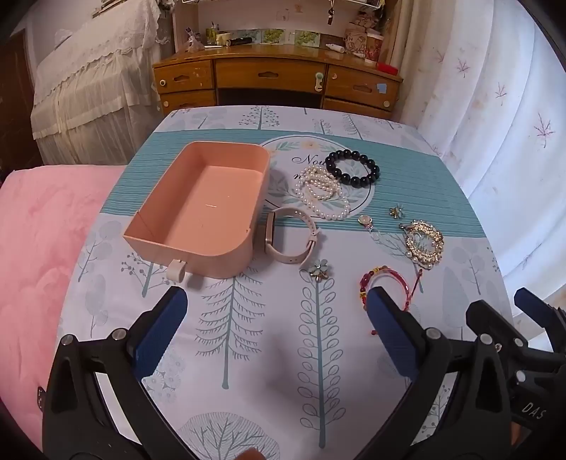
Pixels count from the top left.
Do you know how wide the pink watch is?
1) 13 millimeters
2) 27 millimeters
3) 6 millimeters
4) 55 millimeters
4) 55 millimeters
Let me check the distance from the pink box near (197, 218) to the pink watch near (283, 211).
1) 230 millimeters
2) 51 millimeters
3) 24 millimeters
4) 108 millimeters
4) 108 millimeters
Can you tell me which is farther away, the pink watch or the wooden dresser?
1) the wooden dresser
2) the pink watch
1) the wooden dresser
